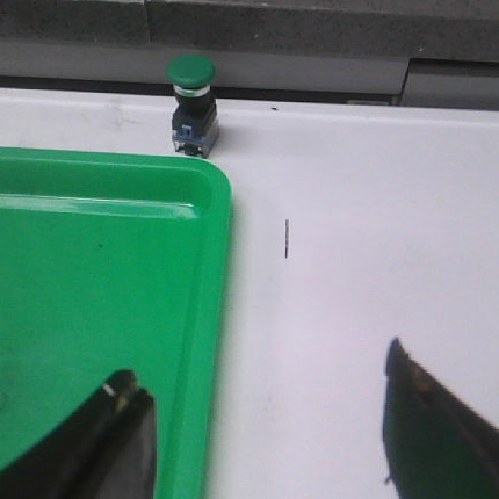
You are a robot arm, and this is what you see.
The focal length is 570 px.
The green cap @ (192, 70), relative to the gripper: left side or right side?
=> left
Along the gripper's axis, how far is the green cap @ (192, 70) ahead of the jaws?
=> 36.1 cm
